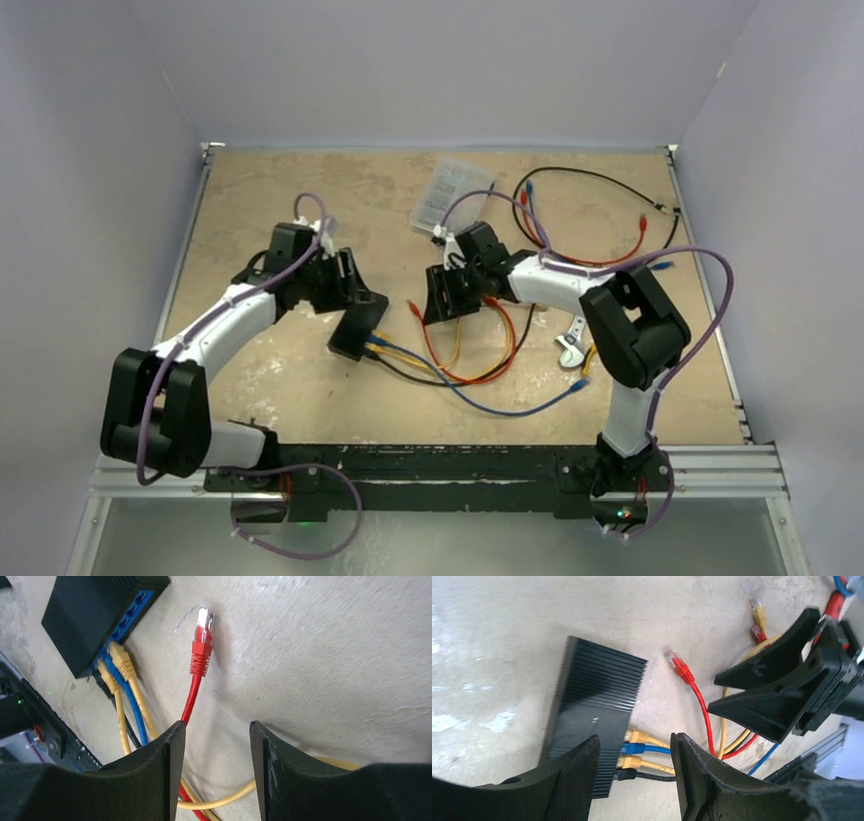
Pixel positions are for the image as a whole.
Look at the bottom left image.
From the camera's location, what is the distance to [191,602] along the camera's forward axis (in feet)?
0.50

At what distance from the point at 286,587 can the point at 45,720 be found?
40.8 centimetres

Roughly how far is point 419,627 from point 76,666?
25.2 cm

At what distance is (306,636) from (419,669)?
5.3cm

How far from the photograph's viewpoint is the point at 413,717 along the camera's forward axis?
0.359ft

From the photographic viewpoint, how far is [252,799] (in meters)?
0.19

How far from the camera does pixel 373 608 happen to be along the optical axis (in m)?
0.10

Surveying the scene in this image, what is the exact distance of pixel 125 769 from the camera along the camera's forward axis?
0.07m

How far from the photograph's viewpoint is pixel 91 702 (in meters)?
0.28

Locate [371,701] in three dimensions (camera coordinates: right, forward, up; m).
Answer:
(0.081, 0.117, 0.000)

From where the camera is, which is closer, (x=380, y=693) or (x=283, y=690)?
(x=380, y=693)

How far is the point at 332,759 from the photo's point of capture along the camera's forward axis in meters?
0.14

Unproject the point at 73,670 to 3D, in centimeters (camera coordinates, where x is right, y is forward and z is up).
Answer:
(-14.3, 21.5, 3.0)

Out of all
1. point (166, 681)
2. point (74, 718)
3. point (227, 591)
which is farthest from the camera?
point (74, 718)

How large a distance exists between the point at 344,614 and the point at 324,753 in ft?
0.27

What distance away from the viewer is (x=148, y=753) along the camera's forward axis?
0.09m

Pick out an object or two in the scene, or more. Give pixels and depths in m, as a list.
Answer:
- red plug (201, 647): 0.141 m

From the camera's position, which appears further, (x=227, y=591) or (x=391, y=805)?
(x=227, y=591)
